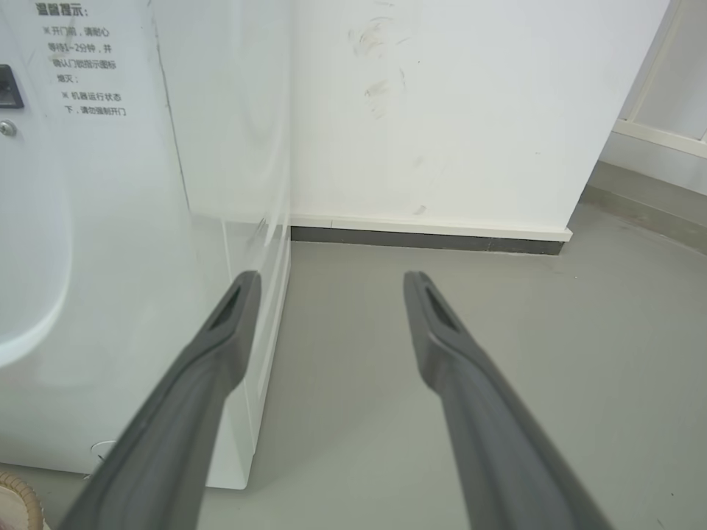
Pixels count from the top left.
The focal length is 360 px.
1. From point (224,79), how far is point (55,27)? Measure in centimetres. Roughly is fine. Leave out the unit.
12
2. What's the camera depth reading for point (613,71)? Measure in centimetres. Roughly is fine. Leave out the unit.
72
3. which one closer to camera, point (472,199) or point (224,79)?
point (224,79)
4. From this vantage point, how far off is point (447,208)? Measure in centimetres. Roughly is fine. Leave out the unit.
88
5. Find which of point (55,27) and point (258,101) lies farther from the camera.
point (258,101)
